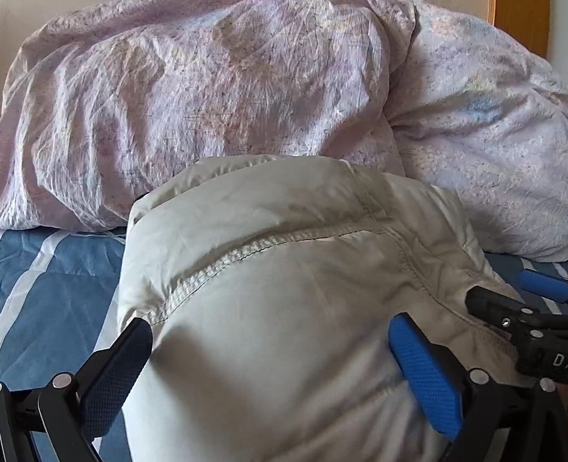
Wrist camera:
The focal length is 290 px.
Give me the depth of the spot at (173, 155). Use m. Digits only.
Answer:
0.239
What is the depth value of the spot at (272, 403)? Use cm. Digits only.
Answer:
8.6
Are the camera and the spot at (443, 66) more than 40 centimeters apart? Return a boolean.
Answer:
False
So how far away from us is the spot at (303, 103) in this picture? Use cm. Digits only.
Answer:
24.8
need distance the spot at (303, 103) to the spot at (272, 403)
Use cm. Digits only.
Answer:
24.3
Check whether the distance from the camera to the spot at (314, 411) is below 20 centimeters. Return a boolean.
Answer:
True
